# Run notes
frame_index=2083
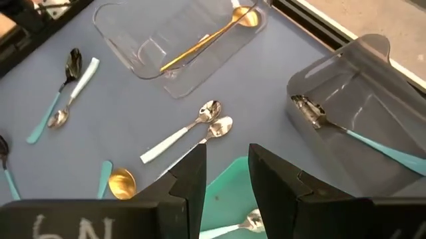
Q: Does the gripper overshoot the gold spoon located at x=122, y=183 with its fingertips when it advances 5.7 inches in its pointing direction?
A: No.
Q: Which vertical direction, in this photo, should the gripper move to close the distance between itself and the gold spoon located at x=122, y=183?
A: down
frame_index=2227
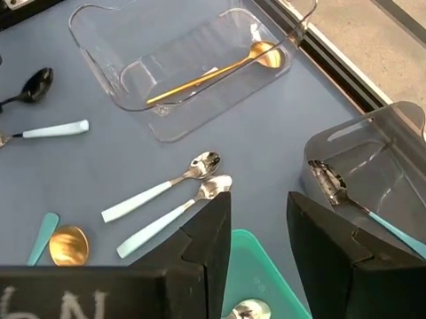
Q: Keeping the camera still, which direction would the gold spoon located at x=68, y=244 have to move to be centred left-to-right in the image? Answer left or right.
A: right
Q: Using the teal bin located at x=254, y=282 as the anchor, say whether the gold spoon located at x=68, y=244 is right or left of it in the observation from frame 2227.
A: left
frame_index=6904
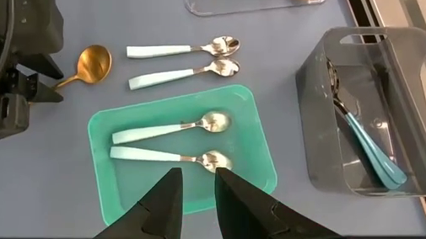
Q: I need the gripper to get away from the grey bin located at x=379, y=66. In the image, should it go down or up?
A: down
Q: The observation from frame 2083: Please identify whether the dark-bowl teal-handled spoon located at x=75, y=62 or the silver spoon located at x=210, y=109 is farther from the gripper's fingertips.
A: dark-bowl teal-handled spoon
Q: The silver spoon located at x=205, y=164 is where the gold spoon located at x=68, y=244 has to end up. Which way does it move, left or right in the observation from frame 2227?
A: right
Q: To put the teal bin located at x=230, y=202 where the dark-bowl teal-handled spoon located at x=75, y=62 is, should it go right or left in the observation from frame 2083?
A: left
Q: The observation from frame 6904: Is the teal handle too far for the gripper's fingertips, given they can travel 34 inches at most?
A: No.
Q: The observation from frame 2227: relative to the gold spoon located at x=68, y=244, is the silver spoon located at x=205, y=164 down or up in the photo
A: up
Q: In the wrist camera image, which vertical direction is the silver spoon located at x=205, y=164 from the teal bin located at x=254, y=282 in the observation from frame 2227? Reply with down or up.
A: up
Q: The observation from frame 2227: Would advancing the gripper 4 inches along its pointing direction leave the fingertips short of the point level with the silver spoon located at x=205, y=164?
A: Yes.
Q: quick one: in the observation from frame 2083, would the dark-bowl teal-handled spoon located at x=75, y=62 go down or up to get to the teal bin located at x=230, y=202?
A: down
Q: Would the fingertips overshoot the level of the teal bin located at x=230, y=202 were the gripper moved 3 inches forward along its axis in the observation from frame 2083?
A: No.
